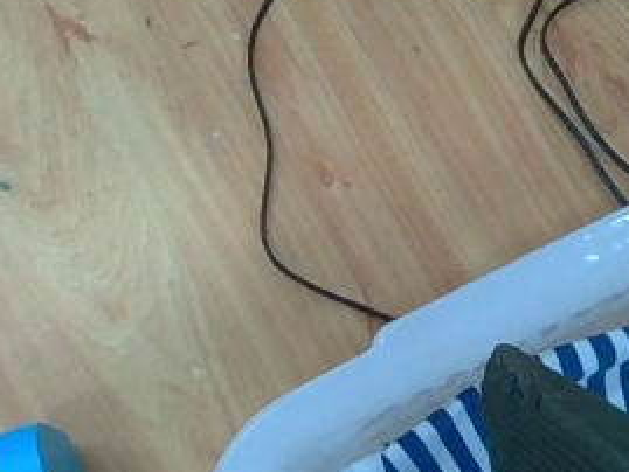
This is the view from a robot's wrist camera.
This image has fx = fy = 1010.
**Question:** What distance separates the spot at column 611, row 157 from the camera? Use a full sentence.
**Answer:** Looking through the camera, the spot at column 611, row 157 is about 36.9 centimeters away.

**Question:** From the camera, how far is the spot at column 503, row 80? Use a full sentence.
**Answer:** As far as I can tell, the spot at column 503, row 80 is 38.3 centimeters from the camera.

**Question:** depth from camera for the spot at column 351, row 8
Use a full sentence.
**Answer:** The scene depth at the spot at column 351, row 8 is 38.6 centimeters.

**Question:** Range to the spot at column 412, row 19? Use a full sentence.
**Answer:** The spot at column 412, row 19 sits 38.6 centimeters from the camera.

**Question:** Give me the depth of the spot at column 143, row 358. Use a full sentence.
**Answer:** The distance from the camera to the spot at column 143, row 358 is 34.4 centimeters.

